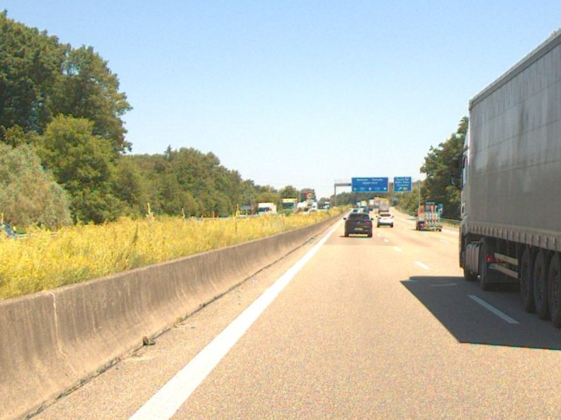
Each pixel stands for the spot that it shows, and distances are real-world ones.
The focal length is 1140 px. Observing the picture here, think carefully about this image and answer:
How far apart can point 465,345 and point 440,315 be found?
14.6 ft

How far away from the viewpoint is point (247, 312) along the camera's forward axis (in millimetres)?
19335

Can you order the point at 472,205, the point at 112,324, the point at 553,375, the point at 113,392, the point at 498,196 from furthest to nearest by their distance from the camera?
the point at 472,205 > the point at 498,196 > the point at 112,324 > the point at 553,375 > the point at 113,392

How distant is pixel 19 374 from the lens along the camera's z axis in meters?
9.03

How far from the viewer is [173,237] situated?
79.7ft

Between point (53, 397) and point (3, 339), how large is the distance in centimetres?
91

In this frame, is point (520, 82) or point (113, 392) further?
point (520, 82)

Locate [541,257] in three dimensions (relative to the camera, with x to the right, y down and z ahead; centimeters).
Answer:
(402, 70, 1741)

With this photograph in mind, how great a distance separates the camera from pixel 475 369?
39.2 feet

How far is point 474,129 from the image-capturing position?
2586cm

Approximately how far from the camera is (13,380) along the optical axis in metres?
8.84

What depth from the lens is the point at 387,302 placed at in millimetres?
21621

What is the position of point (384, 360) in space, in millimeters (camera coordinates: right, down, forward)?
(1176, 1618, 12803)

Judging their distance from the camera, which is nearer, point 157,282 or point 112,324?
point 112,324

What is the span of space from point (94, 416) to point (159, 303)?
6.68 meters

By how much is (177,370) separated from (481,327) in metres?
6.17

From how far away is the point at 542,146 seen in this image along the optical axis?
17110 millimetres

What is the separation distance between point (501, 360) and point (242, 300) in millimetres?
9800

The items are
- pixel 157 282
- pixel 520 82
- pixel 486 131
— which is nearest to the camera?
pixel 157 282

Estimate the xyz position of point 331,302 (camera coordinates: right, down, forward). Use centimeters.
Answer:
(98, 165, 2152)

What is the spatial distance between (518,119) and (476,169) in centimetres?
615

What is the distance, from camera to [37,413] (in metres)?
8.90

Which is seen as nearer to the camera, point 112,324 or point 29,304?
point 29,304
